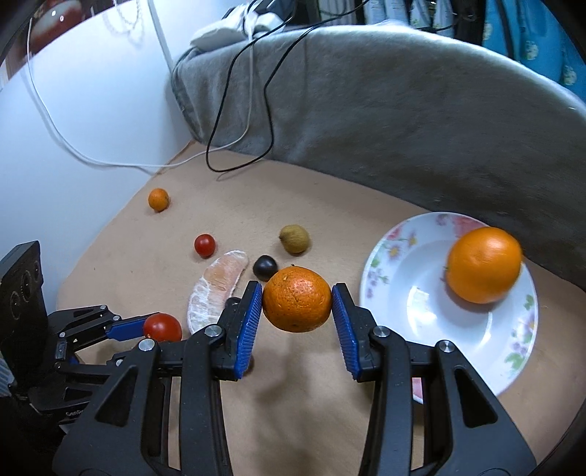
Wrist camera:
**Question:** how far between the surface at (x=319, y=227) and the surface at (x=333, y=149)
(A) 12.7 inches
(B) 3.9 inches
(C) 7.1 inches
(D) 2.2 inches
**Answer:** (B)

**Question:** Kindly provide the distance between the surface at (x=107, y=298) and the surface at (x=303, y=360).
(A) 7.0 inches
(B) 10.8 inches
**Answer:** (B)

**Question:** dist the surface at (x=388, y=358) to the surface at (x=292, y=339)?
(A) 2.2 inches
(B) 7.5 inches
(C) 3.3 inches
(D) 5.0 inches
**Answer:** (D)

